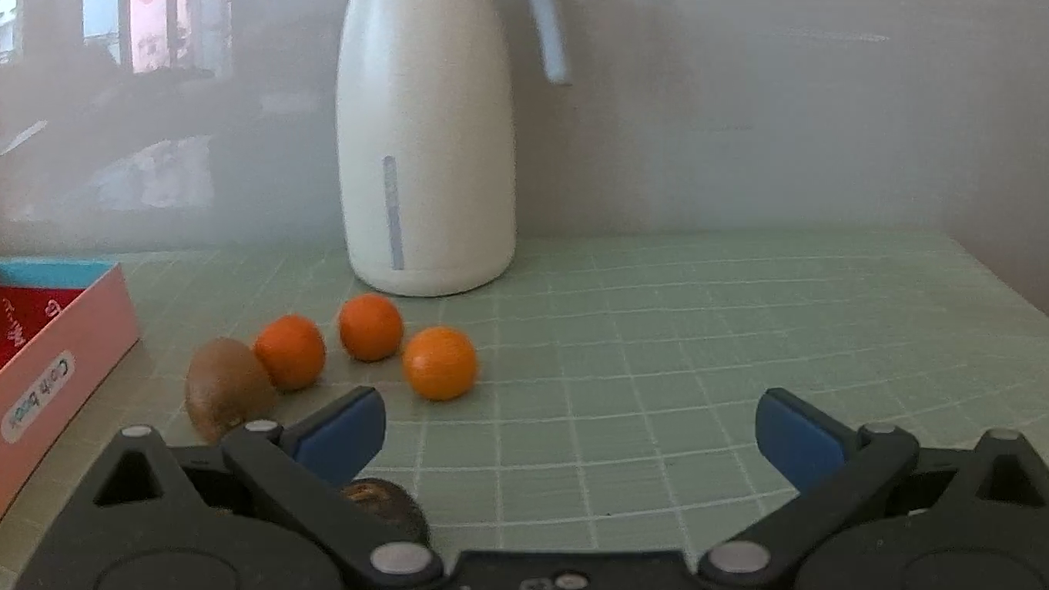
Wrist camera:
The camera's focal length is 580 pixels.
[request] how far is it the dark chestnut at x=390, y=506 to the orange at x=440, y=363
Answer in millimeters.
[reply] 98 mm.
[request] The orange less wide than 70 mm?
[reply] Yes.
[request] Is the dark chestnut or is the orange the farther one from the camera?
[reply] The orange.
